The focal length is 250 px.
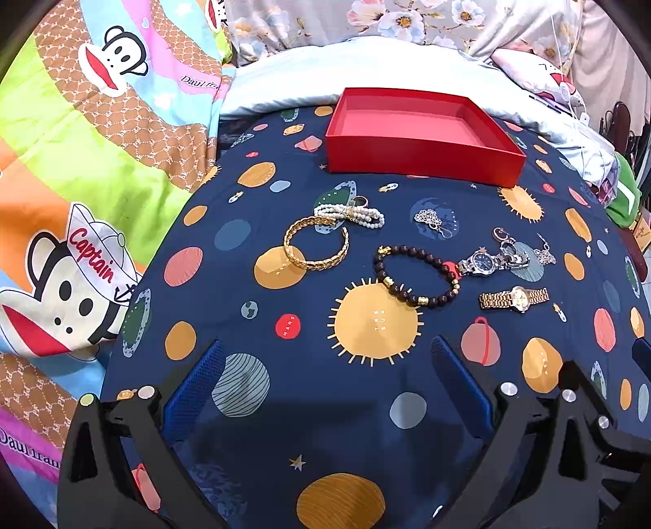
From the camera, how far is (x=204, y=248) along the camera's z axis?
237 mm

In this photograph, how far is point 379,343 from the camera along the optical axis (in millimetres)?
165

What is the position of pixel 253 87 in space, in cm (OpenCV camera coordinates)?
(-17.7, -43.5, 48.4)

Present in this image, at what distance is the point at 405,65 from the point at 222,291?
84.0 centimetres

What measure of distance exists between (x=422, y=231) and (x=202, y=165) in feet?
1.19

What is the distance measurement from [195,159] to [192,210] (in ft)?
0.52

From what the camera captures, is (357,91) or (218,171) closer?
(218,171)

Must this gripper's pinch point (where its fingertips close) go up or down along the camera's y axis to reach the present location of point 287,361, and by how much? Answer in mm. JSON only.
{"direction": "down", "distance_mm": 32}

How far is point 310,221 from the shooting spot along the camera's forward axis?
0.24 m

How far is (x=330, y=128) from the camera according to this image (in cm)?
26.6

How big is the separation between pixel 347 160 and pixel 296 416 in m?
0.25

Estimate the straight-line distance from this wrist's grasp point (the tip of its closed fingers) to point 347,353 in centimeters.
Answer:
4.4

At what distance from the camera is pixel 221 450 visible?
12.5cm

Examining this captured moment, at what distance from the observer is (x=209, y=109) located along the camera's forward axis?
418 millimetres

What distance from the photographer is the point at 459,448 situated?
0.11 m

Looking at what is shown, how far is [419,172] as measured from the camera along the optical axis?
0.26 m

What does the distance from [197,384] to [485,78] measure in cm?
107.9

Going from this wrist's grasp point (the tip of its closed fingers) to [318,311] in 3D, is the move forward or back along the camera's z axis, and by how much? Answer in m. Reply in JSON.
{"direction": "forward", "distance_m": 0.055}

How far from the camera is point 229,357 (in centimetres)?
16.8

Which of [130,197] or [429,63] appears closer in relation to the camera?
[130,197]

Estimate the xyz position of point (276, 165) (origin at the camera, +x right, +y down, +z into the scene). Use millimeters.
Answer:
(-67, -133, 313)

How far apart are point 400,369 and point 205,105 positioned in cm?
58.6

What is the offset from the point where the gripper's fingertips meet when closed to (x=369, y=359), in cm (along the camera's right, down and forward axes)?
(3.0, 2.9, 2.9)

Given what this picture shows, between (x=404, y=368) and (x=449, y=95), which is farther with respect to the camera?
(x=449, y=95)

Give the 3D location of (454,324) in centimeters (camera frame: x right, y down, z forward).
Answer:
(9.6, 4.4, 16.5)

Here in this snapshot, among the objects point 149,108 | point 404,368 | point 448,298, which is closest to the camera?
point 404,368

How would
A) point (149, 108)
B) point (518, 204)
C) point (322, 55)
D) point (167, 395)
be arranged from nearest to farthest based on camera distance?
1. point (167, 395)
2. point (518, 204)
3. point (149, 108)
4. point (322, 55)
